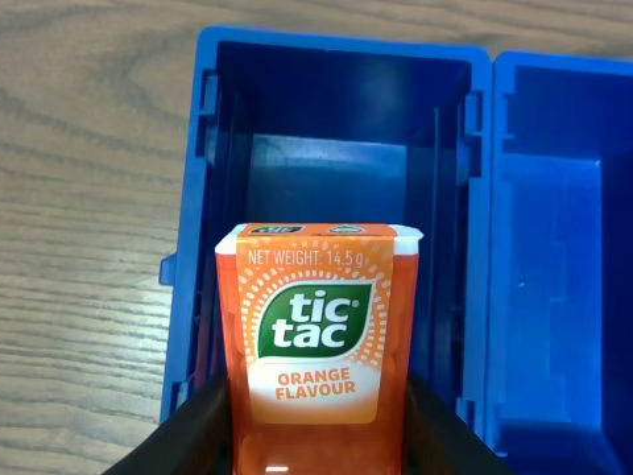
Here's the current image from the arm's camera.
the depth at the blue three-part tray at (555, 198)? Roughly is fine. 0.22 metres
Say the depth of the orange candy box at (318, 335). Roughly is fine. 0.08 metres
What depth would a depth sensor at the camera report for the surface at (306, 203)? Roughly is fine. 0.22 metres
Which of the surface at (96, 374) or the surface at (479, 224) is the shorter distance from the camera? the surface at (479, 224)
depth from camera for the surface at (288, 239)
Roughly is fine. 0.08 metres
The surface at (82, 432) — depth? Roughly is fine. 0.20 metres
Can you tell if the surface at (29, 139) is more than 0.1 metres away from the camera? yes
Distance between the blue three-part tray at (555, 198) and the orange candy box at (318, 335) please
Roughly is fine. 0.19 metres
